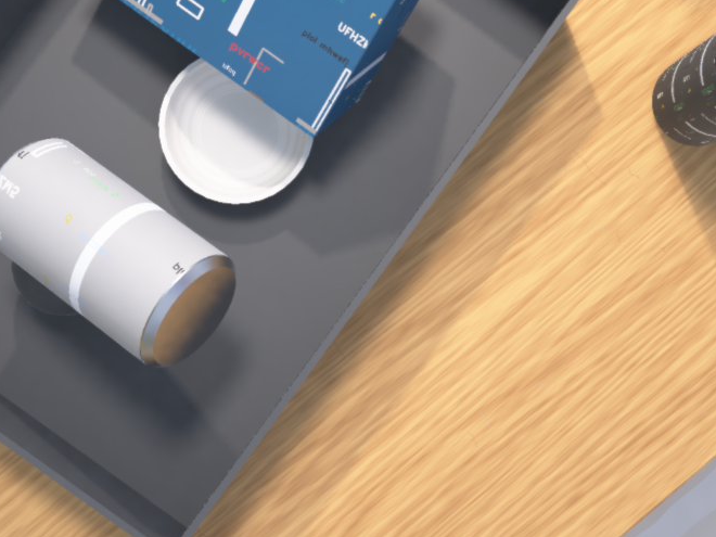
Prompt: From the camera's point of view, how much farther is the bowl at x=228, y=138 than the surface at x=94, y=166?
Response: about 3.8 inches

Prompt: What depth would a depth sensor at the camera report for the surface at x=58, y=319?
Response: about 28.3 inches

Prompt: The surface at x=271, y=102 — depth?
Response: about 25.9 inches

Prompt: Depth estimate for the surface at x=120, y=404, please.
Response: about 28.3 inches

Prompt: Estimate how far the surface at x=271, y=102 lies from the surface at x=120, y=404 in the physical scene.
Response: about 7.9 inches

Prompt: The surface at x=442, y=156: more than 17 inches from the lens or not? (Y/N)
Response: Y

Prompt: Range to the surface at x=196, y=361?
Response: about 28.4 inches

